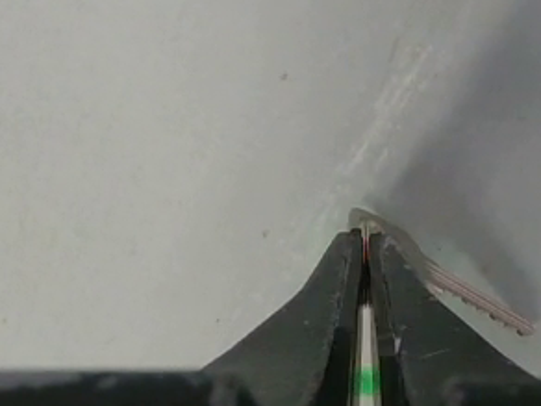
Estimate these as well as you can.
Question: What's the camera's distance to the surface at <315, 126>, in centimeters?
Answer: I'd estimate 18.5 centimeters.

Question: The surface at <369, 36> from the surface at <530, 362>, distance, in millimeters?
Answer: Estimated: 92 millimeters.

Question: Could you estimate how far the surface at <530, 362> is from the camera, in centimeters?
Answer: Roughly 17.9 centimeters.

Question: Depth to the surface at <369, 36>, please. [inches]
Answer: Looks like 6.9 inches.

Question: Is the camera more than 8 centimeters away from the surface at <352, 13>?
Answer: Yes.

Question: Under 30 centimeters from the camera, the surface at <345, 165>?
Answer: Yes.

